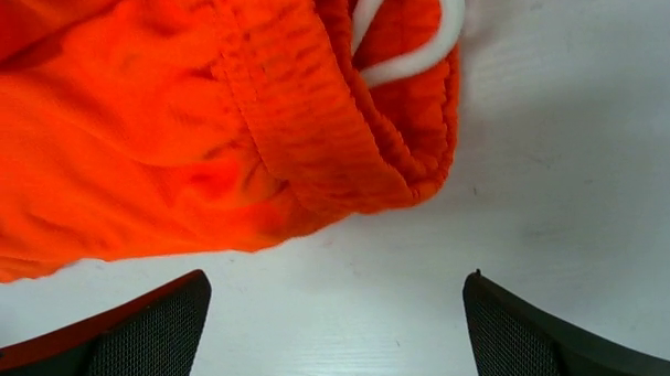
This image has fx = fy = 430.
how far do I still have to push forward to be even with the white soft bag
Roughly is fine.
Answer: Can't see any white soft bag.
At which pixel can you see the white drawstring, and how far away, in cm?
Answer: (450,13), 13 centimeters
